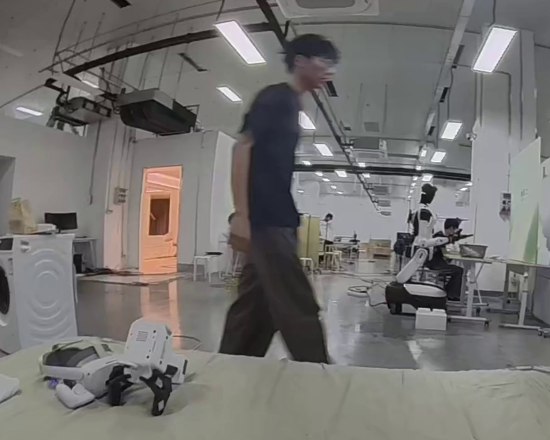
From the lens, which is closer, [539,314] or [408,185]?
[539,314]

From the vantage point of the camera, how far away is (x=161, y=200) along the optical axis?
25.378 ft

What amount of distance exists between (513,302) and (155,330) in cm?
479.8

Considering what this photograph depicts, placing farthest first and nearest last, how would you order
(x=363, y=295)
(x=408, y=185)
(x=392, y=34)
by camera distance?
(x=408, y=185) > (x=392, y=34) > (x=363, y=295)

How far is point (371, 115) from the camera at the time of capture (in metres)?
7.611

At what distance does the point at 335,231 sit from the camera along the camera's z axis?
273.01 inches

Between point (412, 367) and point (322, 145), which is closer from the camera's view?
point (412, 367)

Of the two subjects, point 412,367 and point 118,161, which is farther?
point 118,161

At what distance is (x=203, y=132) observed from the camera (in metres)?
7.510

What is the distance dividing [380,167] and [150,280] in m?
4.917

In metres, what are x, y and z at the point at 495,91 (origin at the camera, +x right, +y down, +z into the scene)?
(3.570, -2.454, 5.227)

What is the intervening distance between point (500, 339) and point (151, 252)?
6.760 metres

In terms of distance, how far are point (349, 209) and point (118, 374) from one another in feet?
21.366

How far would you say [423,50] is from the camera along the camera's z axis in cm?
587.2

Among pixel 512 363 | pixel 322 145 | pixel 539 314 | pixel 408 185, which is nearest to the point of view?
pixel 512 363

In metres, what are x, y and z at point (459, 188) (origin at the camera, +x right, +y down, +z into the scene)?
(3.519, -0.719, 6.352)

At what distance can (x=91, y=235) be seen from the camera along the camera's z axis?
7.081 meters

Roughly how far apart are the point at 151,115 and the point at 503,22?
256.06 inches

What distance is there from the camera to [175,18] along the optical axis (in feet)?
18.185

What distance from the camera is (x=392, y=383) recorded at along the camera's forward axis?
2.594ft

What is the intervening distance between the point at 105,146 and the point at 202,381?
7635mm

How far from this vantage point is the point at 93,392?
0.713 metres

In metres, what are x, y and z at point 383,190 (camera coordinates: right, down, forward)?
(2.107, -0.612, 6.869)
